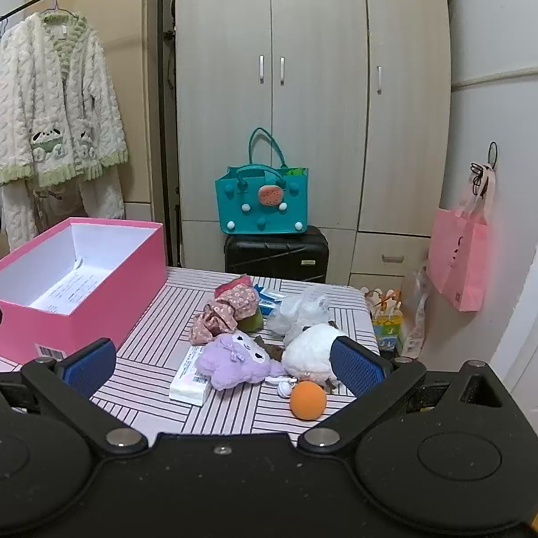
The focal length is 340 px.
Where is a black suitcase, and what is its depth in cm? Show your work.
Position in the image: (276, 253)
Endpoints: (224, 247), (329, 255)
Span in the image = √((329 - 224)² + (255 - 247)²) = 105 px
Real span ≈ 35.4 cm
Depth = focal length × real span / span in the image = 340 × 35.4 / 105 = 114.6 cm
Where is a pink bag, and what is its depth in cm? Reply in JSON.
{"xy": [459, 259], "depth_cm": 82.9}
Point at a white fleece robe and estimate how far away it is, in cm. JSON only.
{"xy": [57, 106], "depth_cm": 96.1}
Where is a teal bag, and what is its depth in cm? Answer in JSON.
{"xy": [262, 202], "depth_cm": 105.5}
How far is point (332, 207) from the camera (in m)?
1.222
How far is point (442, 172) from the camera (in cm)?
107.1
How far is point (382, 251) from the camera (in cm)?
126.2
